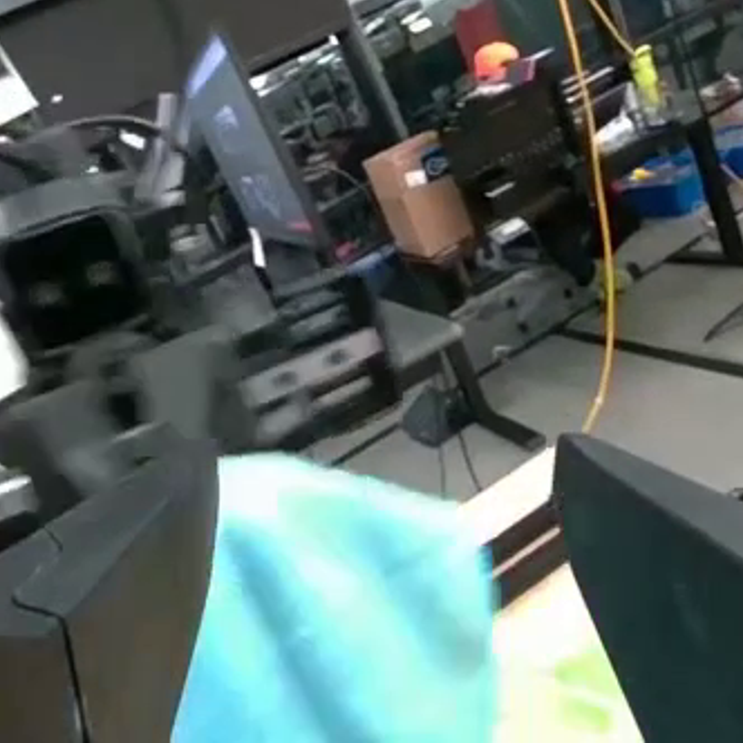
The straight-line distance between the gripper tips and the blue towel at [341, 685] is 0.048m.
